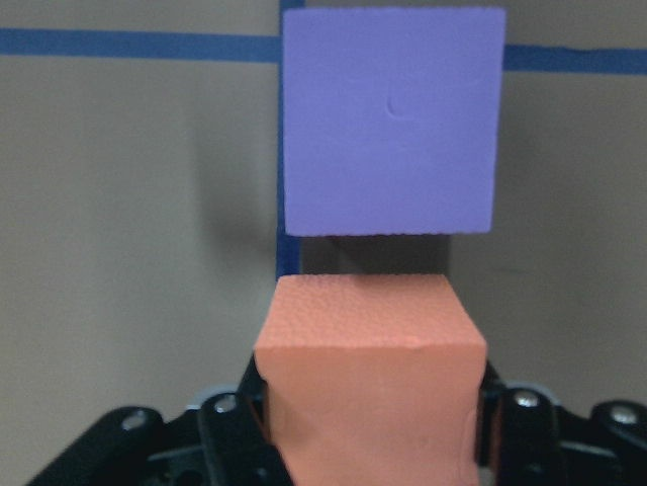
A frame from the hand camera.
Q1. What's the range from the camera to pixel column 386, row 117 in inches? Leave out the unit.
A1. 5.1

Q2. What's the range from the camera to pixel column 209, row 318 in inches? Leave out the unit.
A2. 8.2

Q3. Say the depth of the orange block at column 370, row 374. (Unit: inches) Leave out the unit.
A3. 4.9

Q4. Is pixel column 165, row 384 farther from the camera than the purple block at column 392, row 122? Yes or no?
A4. Yes

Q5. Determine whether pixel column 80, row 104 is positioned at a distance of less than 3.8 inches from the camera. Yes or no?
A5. No

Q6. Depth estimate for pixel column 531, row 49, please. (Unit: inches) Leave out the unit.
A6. 7.3

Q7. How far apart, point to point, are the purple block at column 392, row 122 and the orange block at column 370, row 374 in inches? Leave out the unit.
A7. 2.7

